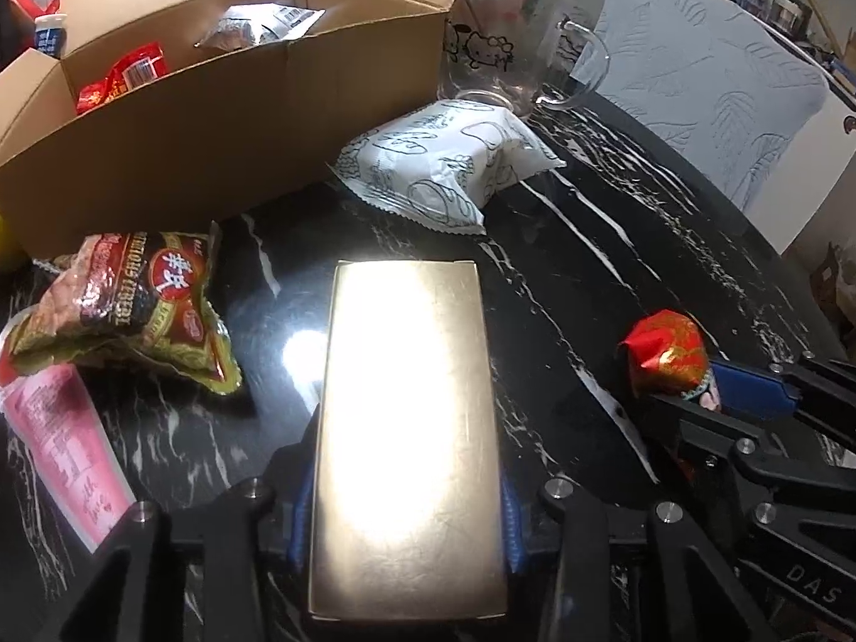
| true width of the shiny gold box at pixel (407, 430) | 44 mm |
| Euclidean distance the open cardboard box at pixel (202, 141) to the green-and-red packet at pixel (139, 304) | 75 mm |
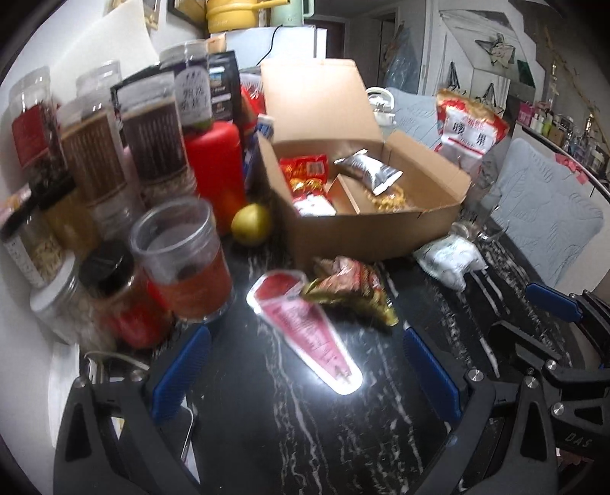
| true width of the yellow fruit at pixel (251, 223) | 50 mm |
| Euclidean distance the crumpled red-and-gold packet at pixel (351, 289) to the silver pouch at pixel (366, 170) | 241 mm |
